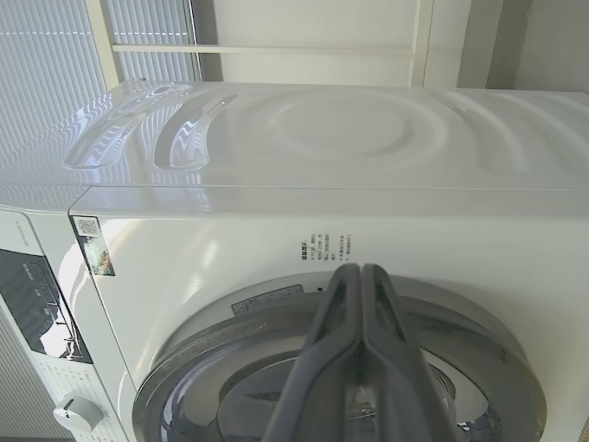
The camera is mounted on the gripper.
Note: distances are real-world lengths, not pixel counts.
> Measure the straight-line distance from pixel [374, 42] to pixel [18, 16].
About 828 mm.
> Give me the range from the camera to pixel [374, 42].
About 983 mm.
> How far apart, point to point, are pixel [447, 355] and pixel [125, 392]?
About 359 mm.
